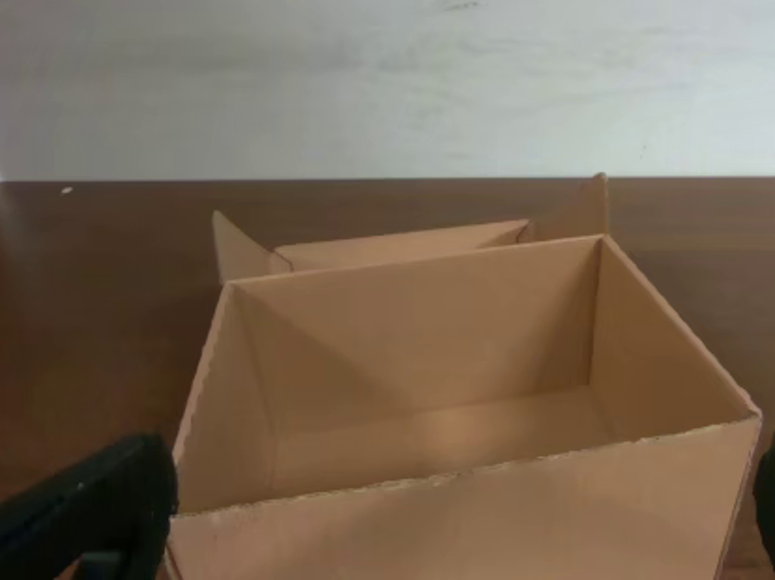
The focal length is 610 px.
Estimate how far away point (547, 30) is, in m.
0.571
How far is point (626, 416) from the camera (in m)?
0.311
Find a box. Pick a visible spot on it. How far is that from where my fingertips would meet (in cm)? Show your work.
Where the fingertips would meet: at (469, 460), depth ≈ 9.5 cm
Box: at (467, 420), depth ≈ 33.9 cm
Ahead = object depth - fingertip depth = 33.9 - 9.5 = 24.4 cm
Right of the fingertips ≈ -0.4 cm
Down from the fingertips ≈ 6.4 cm
Total distance = √(ahead² + right² + down²) = √(24.4² + (-0.4)² + 6.4²) = 25.2 cm
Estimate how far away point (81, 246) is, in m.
0.540
